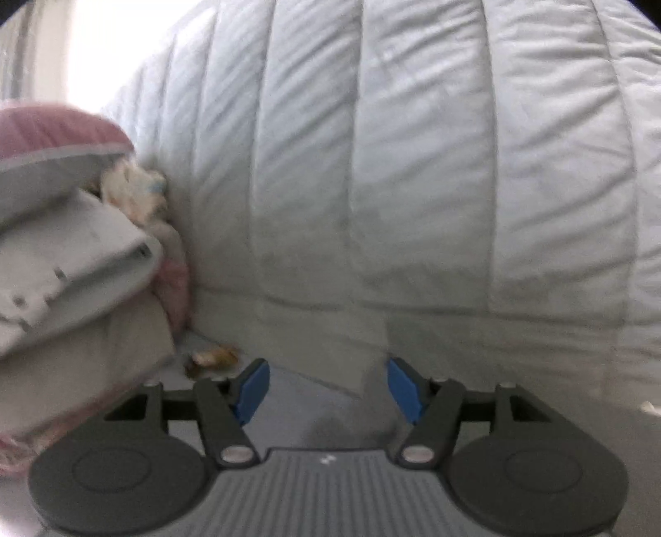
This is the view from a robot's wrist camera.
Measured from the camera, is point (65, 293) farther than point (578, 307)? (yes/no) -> yes
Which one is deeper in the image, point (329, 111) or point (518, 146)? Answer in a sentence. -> Of point (518, 146) and point (329, 111), the camera is farther from point (329, 111).
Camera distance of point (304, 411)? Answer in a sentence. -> Point (304, 411) is at a depth of 32.8 centimeters.
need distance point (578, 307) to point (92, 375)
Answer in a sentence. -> The segment joining point (578, 307) and point (92, 375) has a length of 57.1 centimeters.
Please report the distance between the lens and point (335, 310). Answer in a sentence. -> The range from the camera to point (335, 310) is 35.8 centimeters.
